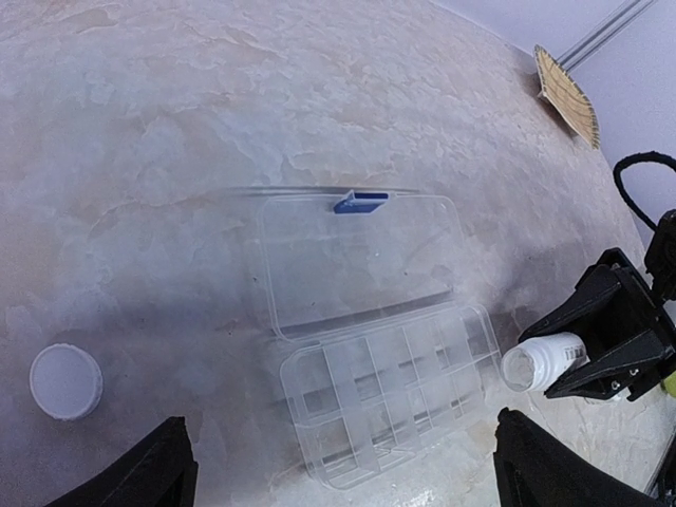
Prompt: Taking horizontal pixel position as a number rising toward the right, does the bottle seen at 531,367 score higher than the white cap seen at 67,379?
Response: yes

Prompt: Using a heat-style depth colormap where near is light and far is dark, would the bottle seen at 531,367 or the white cap seen at 67,379 be the darker patch? Answer the bottle seen at 531,367 or the white cap seen at 67,379.
Response: the bottle

Prompt: Which side of the bottle seen at 531,367, left or right from the camera's view, can a gripper come in from sideways with no risk of bumping the white cap seen at 67,379?
Response: right

Prompt: Would `dist(the white cap seen at 67,379) < dist(the bottle seen at 531,367)` evaluate to true, with dist measured from the camera?
Response: yes

